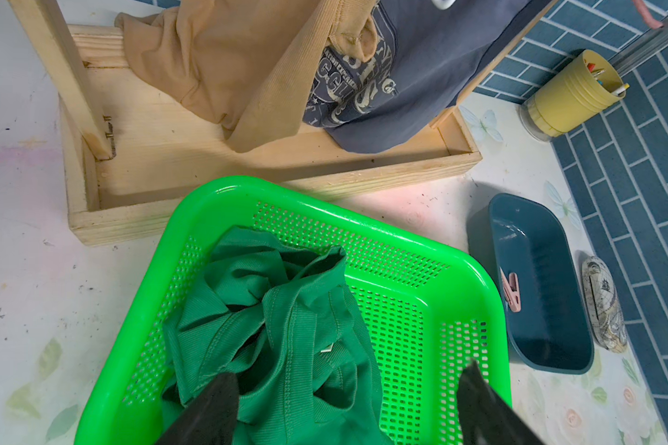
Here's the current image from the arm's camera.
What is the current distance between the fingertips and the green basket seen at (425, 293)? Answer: Around 14.3 inches, I'd say.
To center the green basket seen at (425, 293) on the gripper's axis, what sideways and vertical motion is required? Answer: Shift 4.4 inches right and 8.6 inches down.
